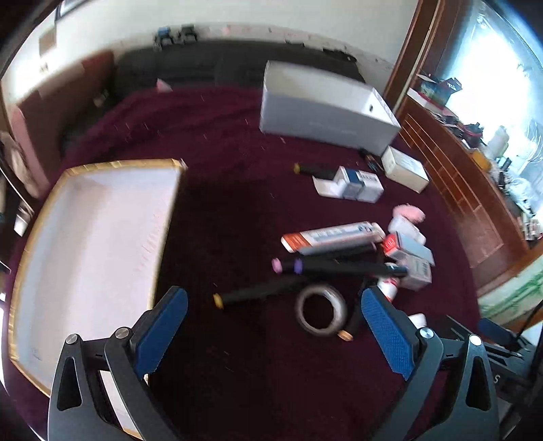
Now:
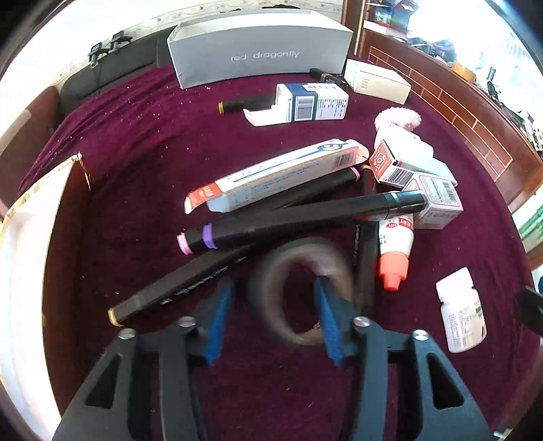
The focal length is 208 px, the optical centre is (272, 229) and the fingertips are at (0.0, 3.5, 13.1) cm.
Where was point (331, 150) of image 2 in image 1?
[365, 232]
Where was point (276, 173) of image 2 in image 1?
[336, 240]
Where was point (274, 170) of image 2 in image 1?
[335, 238]
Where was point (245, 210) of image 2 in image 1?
[317, 257]
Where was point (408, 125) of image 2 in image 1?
[414, 220]
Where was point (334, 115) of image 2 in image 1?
[369, 199]
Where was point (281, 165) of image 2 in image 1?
[339, 235]
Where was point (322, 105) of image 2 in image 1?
[364, 191]
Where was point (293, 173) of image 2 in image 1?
[344, 242]
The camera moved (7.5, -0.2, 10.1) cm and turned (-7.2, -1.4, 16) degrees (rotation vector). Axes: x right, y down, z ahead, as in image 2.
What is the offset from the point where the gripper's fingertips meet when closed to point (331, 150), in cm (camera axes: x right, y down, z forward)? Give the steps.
Same point in image 1: (365, 232)
Lens distortion: too large to triangulate
Estimated depth: about 14.8 cm
Right of the camera: about 4.5 cm
Down from the camera: about -6.1 cm
From the fingertips = (right, down, depth) - fingertips = (4.5, -6.1, 14.8) - (0.0, 3.5, 13.1) = (4.5, -9.6, 1.7) cm
Would the fingertips close on that exact spot? no
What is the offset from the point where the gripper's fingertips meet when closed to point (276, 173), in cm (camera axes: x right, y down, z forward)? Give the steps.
Same point in image 1: (336, 240)
Lens distortion: small
Without the rotation = (336, 240) rotated by (7.2, 1.4, -16) degrees = (339, 195)
Parallax in x = 339 - 276 = 63 px
Pixels from centre = 339 - 272 = 67 px
Depth = (focal length * move right - pixels from centre * move ahead) / parallax = (208 * 7.5 - 67 * 10.1) / 63 = (1560 - 676.7) / 63 = 883.3 / 63 = 14.0 cm
Right of the camera = (x - centre x) * depth / focal length = (276 - 272) * 14.0 / 208 = 0.3 cm
Down from the camera = (y - centre y) * depth / focal length = (173 - 229) * 14.0 / 208 = -3.8 cm
From the fingertips = (right, down, depth) - fingertips = (0.3, -3.8, 14.0) - (0.0, 3.5, 13.1) = (0.3, -7.3, 0.9) cm
Would the fingertips close on that exact spot? no
